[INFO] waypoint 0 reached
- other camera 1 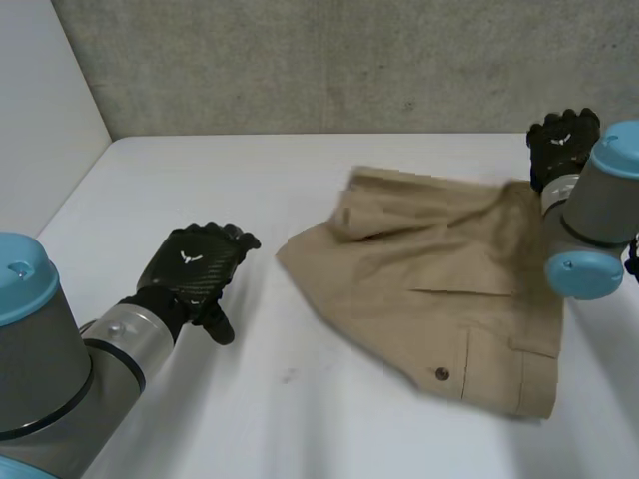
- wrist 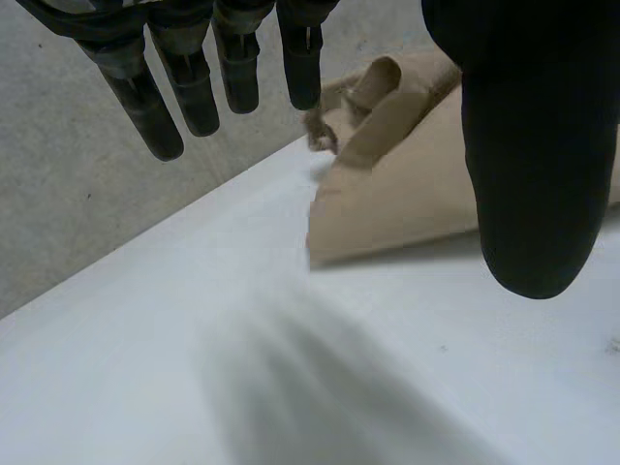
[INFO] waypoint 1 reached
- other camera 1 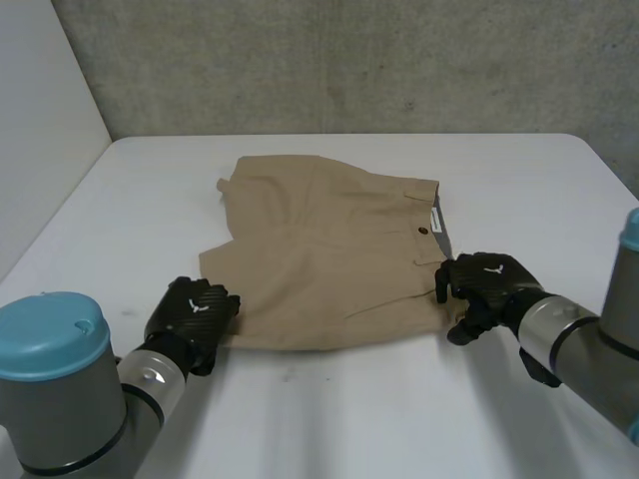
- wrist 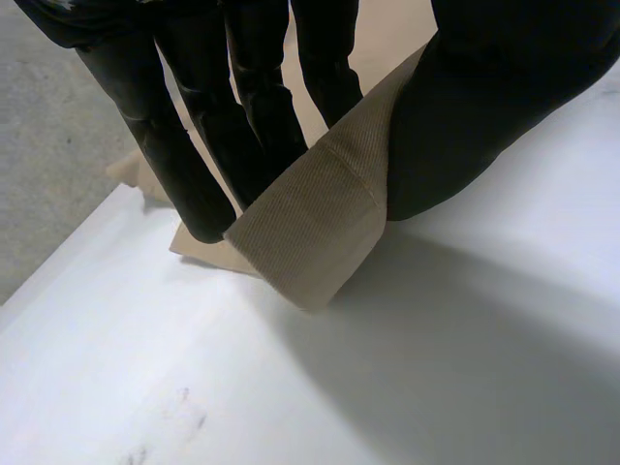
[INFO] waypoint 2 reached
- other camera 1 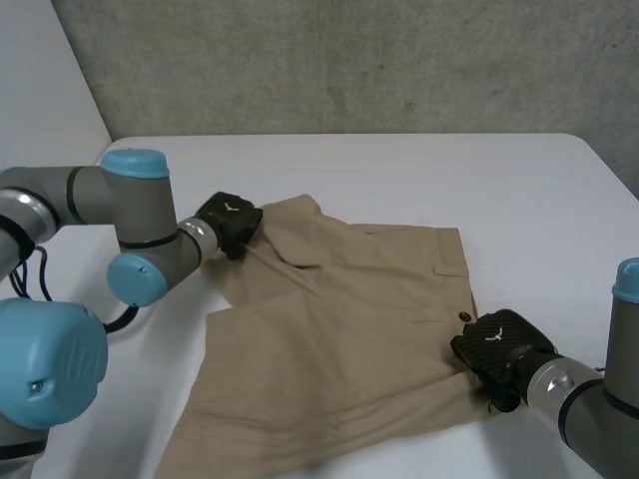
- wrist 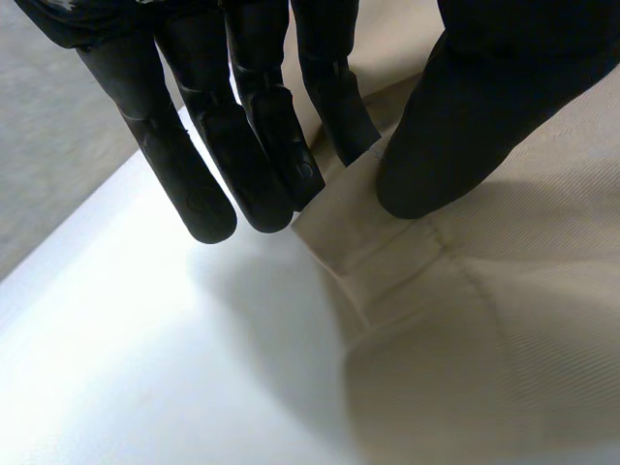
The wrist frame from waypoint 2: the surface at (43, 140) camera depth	42.5 centimetres
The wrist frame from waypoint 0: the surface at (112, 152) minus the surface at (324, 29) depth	-14.2 centimetres
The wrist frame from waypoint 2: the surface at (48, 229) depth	44.3 centimetres
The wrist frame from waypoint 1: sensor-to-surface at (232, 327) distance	20.8 centimetres
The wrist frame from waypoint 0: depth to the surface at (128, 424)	26.3 centimetres
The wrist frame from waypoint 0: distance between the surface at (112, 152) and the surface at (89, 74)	12.4 centimetres
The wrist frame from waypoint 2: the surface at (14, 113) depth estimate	40.5 centimetres
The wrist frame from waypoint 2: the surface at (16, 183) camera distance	41.7 centimetres
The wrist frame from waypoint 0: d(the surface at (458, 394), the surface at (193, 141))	63.6 centimetres
